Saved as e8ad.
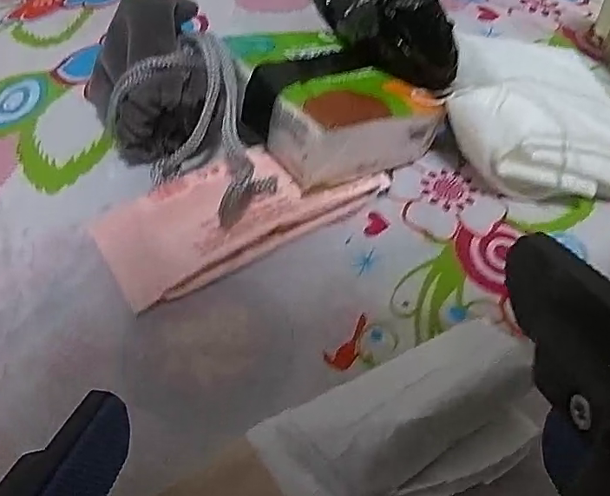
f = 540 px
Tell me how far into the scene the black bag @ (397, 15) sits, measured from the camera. 16.4 cm from the camera.
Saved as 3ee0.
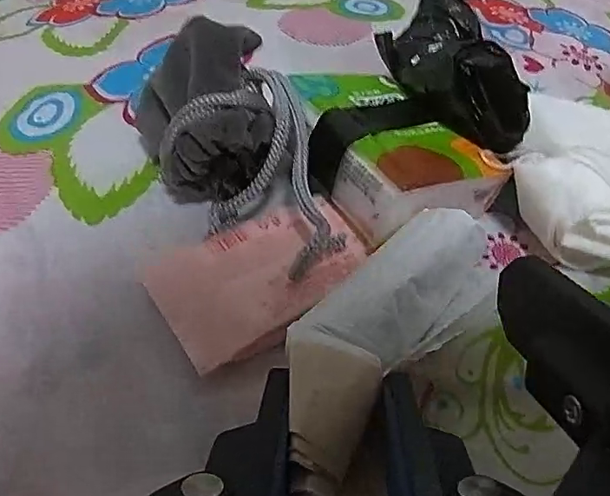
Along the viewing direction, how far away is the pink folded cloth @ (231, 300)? Roughly 14.6 cm from the viewpoint.
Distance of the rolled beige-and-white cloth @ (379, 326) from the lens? It's 11.4 cm away.
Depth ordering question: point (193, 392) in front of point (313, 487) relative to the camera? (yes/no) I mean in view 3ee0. No
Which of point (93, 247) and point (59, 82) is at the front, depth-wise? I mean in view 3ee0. Point (93, 247) is closest.
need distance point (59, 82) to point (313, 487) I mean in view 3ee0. roughly 23.7 cm
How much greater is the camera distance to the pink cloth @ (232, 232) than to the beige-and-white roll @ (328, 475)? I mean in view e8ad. The gap is 5.1 cm.
